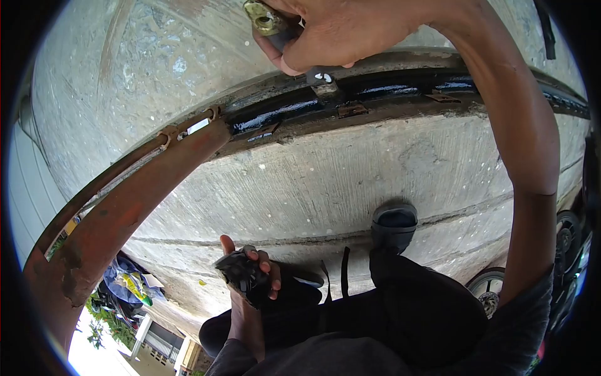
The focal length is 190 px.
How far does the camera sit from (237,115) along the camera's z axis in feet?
0.886

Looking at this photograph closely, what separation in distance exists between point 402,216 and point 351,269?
343 mm

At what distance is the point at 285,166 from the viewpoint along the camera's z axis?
1.190ft

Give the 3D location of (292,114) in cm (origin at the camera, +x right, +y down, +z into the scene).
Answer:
(-1.6, -9.5, 26.0)

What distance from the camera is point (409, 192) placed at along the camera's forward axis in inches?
14.70

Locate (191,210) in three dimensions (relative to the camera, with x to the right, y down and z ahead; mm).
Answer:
(-324, 82, 483)

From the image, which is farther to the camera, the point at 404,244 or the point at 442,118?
the point at 404,244

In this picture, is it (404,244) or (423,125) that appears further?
(404,244)

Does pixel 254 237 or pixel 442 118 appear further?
pixel 254 237

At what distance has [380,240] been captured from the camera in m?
0.403

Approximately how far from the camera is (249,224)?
1.615 ft

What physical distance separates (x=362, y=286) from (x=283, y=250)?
0.458 meters

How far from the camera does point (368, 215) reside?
1.412ft

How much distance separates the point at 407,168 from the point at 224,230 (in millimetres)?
507

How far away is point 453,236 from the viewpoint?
47.8 cm

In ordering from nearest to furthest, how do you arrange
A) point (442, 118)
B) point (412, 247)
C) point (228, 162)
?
1. point (442, 118)
2. point (228, 162)
3. point (412, 247)

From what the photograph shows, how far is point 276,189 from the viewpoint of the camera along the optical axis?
0.403 m

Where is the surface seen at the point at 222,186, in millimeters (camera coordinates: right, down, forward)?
(-186, 12, 413)

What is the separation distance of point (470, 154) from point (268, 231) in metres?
0.534

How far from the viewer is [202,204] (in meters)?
0.461

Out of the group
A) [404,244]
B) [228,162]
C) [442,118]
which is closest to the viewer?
[442,118]

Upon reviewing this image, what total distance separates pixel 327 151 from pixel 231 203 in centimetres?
26.6

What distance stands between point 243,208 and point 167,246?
2.049 ft
